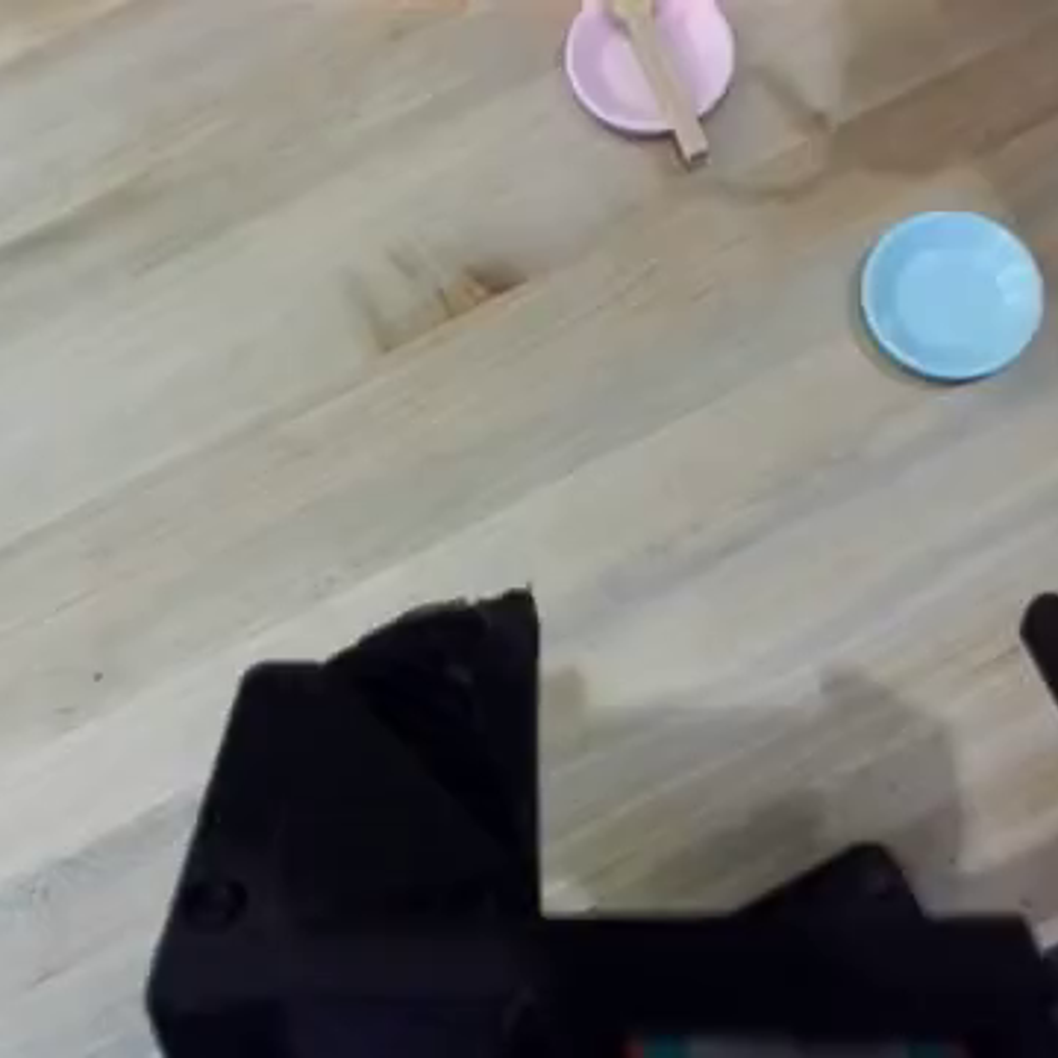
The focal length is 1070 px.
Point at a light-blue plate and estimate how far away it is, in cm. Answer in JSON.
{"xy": [950, 274], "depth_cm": 48.4}
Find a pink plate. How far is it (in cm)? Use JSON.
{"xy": [598, 54], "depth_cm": 51.2}
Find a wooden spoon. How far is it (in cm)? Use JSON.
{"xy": [683, 116], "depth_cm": 49.6}
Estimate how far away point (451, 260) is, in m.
0.501
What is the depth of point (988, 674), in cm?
45.6
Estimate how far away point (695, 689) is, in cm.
46.0
